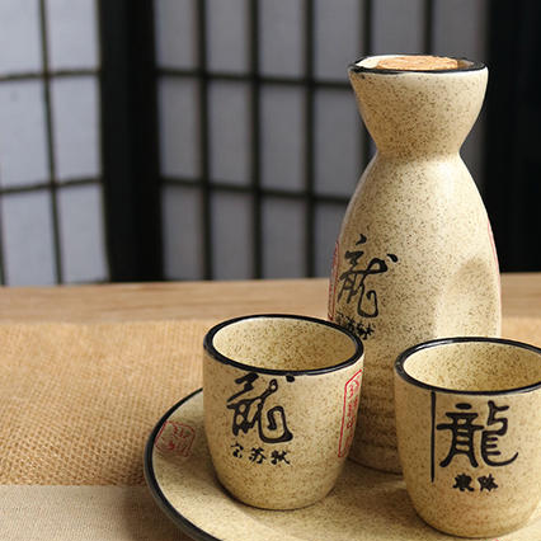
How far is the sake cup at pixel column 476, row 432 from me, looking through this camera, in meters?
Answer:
Maybe 0.399 meters.
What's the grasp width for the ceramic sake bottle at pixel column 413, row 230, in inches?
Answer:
Roughly 1.9 inches.
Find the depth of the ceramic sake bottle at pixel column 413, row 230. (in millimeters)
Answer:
Approximately 446 millimeters.
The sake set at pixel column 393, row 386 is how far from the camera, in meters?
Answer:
It's roughly 0.464 meters from the lens.
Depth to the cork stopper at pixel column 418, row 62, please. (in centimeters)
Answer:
45.5 centimeters.
